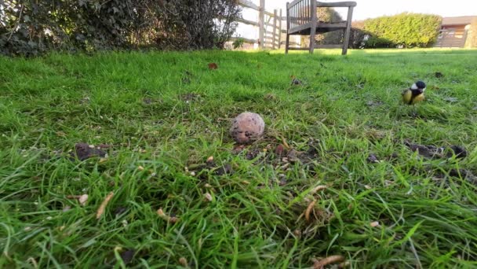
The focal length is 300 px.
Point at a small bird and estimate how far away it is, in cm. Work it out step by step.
Pixel: (414, 93)
Edges: (406, 103), (424, 82)
Span in the image = sqrt((424 - 406)**2 + (103 - 82)**2) = 28 px
Physical span ~ 8.2 cm
Distance = focal length * physical span / span in the image = 300 * 8.2 / 28 = 87.9 cm
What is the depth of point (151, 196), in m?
0.51
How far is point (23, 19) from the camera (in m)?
1.32
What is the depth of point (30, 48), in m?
1.35
